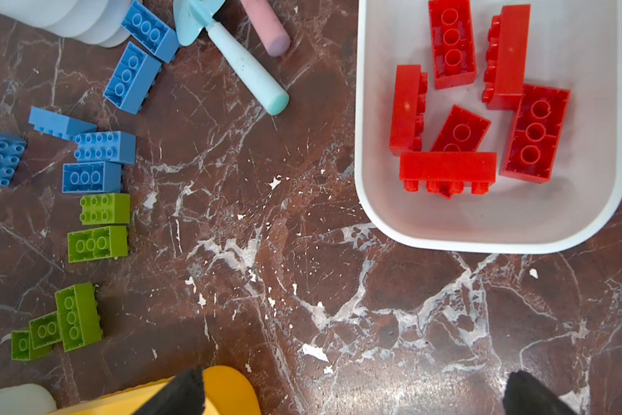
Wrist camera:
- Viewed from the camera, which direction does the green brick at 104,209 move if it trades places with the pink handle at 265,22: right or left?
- right
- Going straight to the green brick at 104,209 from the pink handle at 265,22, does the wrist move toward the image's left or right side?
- left
